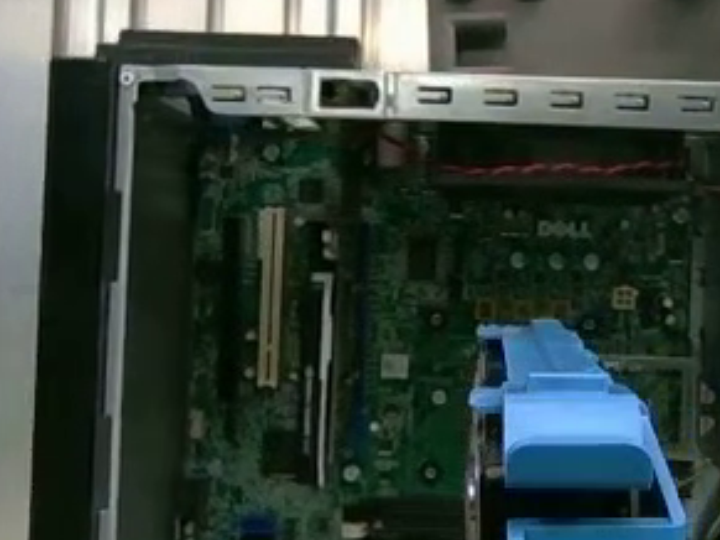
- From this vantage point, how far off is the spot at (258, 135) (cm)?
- Around 49.2 cm
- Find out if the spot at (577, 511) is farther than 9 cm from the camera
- Yep
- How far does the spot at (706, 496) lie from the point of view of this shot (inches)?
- Around 18.7 in
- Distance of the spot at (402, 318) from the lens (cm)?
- Around 48.5 cm
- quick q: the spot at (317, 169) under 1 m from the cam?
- Yep
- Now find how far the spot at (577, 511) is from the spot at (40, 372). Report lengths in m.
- Around 0.260 m
